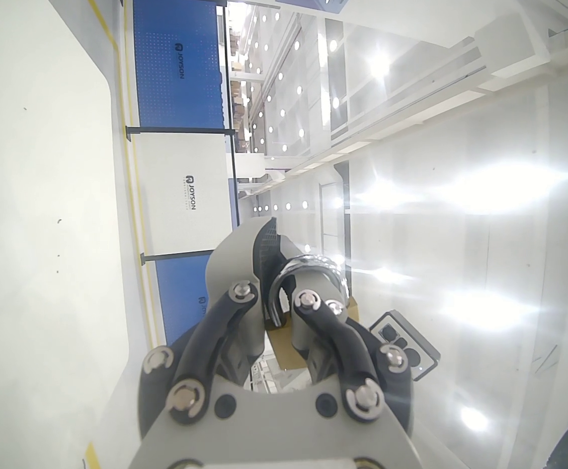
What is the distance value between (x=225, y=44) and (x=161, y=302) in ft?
10.27

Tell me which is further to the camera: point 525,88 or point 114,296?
point 525,88

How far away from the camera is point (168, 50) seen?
100.10 inches

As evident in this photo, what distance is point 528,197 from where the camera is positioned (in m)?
2.44

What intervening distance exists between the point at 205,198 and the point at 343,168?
3787mm

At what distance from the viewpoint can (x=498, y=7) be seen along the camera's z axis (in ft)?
7.20

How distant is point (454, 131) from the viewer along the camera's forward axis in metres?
3.13

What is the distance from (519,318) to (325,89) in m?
5.58

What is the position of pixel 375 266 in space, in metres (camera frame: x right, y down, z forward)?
(1.744, 0.611, 4.578)

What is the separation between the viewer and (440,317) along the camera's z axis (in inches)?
135.38

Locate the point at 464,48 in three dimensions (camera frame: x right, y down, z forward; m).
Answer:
(2.312, -2.397, 2.919)

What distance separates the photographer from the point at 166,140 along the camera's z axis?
268.7cm

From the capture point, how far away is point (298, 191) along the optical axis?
7560 millimetres

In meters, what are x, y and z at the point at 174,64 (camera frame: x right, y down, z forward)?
(-1.194, -1.857, 2.583)

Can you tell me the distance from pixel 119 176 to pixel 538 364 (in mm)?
5019

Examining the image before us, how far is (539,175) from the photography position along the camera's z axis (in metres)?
2.34

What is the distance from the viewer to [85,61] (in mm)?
369

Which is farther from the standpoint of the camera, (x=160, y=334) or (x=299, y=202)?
(x=299, y=202)

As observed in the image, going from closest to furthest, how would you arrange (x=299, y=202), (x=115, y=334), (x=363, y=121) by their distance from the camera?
(x=115, y=334) < (x=363, y=121) < (x=299, y=202)

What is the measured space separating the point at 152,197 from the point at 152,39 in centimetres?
167.7

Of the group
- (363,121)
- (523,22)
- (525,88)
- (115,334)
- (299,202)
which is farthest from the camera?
(299,202)

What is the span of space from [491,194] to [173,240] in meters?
3.82

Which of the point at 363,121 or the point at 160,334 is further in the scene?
the point at 363,121
